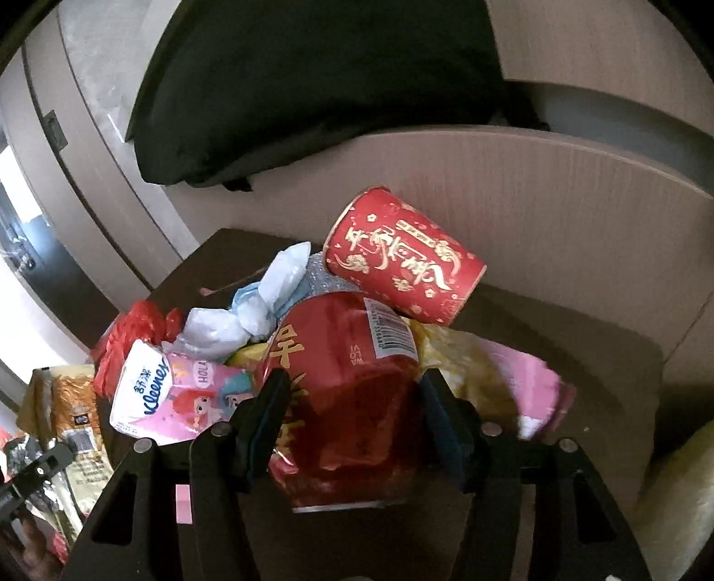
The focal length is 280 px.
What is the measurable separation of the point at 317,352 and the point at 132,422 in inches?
4.66

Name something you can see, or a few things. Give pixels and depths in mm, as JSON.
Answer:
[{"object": "red can", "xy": [342, 385], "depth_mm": 102}]

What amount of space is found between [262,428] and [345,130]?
0.566 ft

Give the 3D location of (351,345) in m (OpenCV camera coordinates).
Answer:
(-0.002, 0.022, 0.113)

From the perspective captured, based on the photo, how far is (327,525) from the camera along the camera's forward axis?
10.7 centimetres

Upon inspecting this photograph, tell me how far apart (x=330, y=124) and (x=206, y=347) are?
0.170m

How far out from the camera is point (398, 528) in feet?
0.322

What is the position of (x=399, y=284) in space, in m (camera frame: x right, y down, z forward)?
(0.023, -0.003, 0.149)

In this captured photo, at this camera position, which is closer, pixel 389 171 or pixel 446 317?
pixel 446 317

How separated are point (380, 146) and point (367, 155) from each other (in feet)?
0.048

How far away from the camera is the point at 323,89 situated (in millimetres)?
132

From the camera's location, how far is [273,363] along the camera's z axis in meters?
0.119

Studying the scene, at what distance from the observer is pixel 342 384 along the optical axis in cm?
10.3

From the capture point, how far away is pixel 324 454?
8.9cm

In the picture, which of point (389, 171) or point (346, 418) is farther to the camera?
point (389, 171)

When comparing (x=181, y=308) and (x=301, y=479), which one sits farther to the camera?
(x=181, y=308)

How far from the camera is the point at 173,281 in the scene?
1.192 ft

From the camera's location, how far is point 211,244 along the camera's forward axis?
16.02 inches
